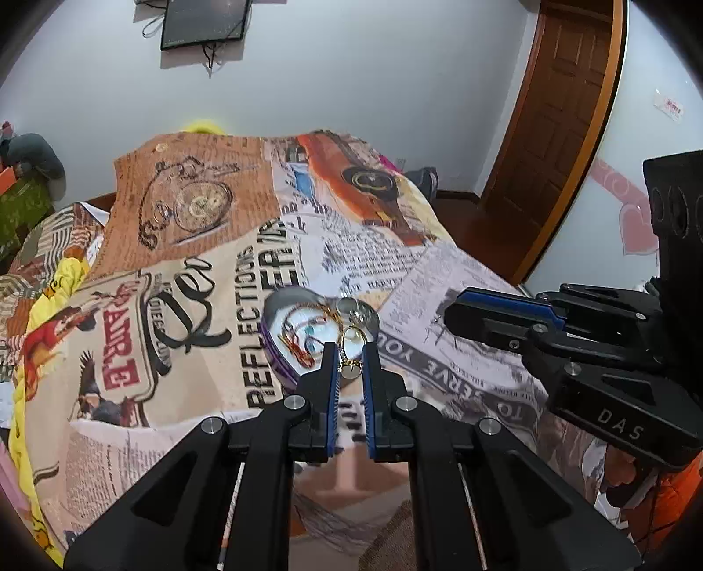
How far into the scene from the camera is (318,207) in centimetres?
47.5

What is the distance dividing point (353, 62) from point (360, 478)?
158.4 centimetres

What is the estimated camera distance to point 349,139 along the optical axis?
74.3 cm

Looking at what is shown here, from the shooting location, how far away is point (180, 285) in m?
0.27

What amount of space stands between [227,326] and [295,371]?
88 mm

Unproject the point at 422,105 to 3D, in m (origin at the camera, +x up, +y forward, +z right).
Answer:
(1.111, 1.390, 0.438)

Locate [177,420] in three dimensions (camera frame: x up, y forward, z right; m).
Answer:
(-0.107, 0.158, -0.136)

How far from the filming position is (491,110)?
1.54 m

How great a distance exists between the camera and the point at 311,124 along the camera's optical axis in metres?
1.27

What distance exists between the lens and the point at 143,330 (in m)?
0.21

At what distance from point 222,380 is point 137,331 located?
0.12m

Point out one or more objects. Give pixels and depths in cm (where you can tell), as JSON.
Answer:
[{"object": "bed", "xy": [439, 281], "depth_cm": 32.9}, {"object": "gold hoop earring", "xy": [351, 366]}]

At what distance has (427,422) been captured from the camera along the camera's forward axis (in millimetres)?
69

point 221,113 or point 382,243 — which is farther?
point 221,113

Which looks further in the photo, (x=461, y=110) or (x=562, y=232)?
(x=461, y=110)

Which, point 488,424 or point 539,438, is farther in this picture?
point 539,438

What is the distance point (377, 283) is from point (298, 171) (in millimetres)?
449

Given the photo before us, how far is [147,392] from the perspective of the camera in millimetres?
172
